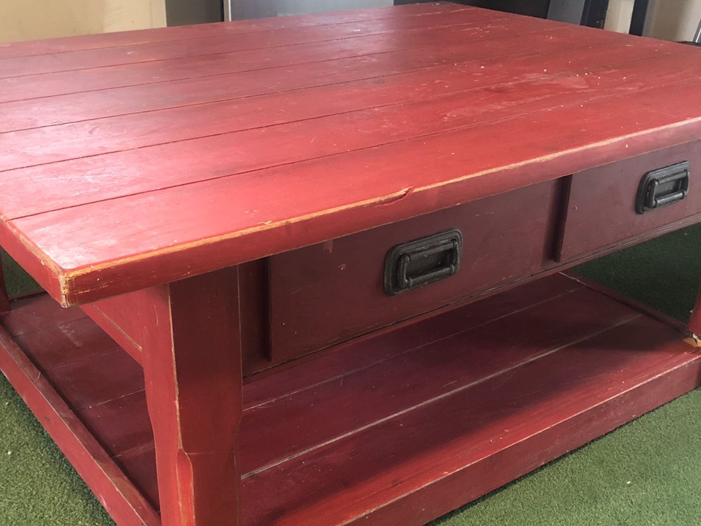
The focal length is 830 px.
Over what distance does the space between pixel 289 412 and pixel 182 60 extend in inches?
23.7

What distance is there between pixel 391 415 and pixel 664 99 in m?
0.61

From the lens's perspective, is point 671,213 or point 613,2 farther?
point 613,2

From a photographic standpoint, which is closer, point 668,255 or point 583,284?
point 583,284

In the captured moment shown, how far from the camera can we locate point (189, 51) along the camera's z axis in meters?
1.44

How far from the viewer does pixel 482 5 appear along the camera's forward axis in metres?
3.34

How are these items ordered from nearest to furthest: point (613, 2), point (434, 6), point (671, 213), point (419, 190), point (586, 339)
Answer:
point (419, 190)
point (671, 213)
point (586, 339)
point (434, 6)
point (613, 2)

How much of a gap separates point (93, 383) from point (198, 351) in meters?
0.60

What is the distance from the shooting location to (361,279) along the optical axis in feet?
3.05

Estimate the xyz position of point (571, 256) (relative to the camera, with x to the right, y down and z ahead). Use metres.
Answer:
(0.31, -0.01, 1.16)

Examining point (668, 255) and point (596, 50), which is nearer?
point (596, 50)

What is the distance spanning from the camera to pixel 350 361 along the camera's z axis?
1.42 metres

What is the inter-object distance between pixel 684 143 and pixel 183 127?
0.71 m

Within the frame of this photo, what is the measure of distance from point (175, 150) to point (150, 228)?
23 cm

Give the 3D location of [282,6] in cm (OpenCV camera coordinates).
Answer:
(-21, -78, 255)

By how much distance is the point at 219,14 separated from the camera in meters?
2.54

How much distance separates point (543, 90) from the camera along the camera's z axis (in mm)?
1205

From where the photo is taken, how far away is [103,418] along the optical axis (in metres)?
1.25

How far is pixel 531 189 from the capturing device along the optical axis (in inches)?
42.1

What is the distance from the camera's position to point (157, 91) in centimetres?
118

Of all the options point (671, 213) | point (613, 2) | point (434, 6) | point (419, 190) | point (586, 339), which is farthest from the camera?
point (613, 2)

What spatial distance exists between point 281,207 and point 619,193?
23.5 inches

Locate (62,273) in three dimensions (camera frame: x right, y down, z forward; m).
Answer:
(-0.23, 0.01, 0.65)
